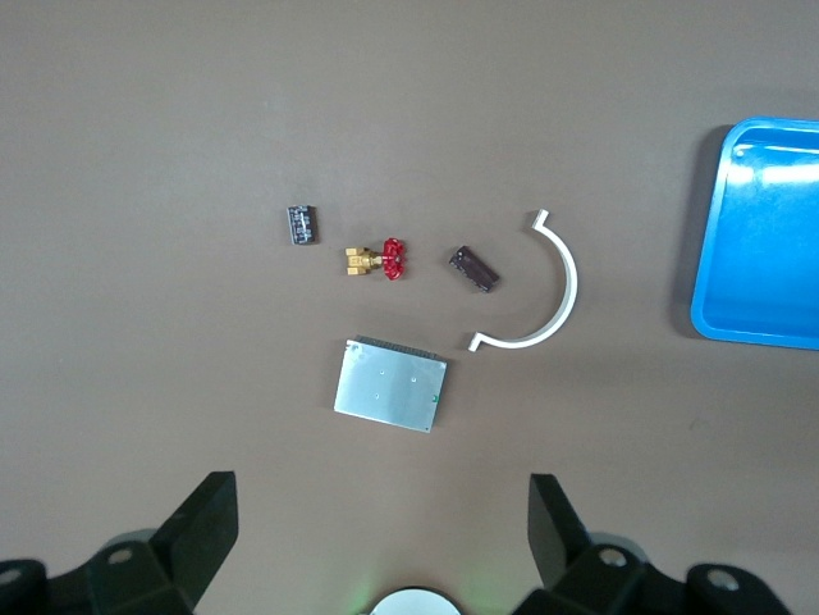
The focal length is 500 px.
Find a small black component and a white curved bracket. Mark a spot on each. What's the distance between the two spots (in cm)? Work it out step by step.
Small black component: at (465, 262), depth: about 62.4 cm
White curved bracket: at (539, 224), depth: about 60.8 cm
Gap across the image: about 10.0 cm
Depth gap = 62.4 - 60.8 = 1.6 cm
Total distance = sqrt(gap across the image^2 + depth gap^2) = sqrt(10.0^2 + 1.6^2) = 10.1 cm
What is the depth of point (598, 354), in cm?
65.5
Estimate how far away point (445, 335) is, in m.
0.66
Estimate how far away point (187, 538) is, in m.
0.12
